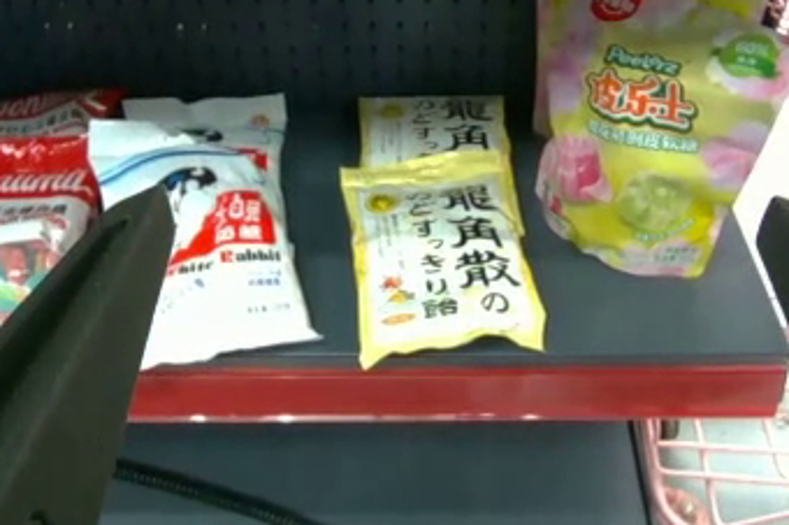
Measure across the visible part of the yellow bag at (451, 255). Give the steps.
True span ≈ 12.1 cm
Opposite edges: (355, 266), (521, 248)
Span in pixels = √((521 − 355)² + (266 − 248)²) = 167 px
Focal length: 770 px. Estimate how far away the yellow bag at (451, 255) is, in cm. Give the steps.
Distance from the camera = focal length × true span / span in pixels = 770 × 12.1 / 167 = 55.8 cm
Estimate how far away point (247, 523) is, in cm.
82.8
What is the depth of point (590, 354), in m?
0.520
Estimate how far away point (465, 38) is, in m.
0.654
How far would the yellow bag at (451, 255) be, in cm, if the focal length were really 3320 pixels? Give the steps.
Distance from the camera = focal length × true span / span in pixels = 3320 × 12.1 / 167 = 240.6 cm
